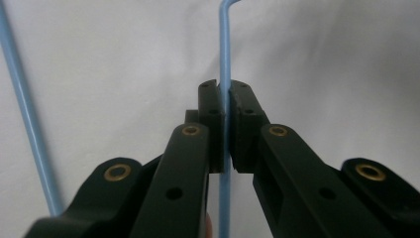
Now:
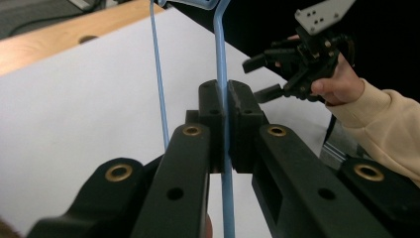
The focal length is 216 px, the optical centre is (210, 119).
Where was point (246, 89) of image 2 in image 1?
on the gripper
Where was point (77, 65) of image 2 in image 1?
out of view
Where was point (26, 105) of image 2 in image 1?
out of view
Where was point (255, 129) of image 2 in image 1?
on the gripper
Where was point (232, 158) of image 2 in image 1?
on the gripper
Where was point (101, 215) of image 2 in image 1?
on the gripper
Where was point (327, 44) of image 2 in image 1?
out of view
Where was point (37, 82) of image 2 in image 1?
out of view
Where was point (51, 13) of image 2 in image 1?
out of view
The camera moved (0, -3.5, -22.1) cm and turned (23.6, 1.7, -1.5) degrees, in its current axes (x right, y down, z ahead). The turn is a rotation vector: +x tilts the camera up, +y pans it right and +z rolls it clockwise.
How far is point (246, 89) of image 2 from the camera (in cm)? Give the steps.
In image 1: it moves with the camera, so can't triangulate
Depth ≈ 10.6 cm
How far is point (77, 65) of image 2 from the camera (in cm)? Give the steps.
In image 1: out of view, so can't triangulate
Depth ≈ 38.1 cm
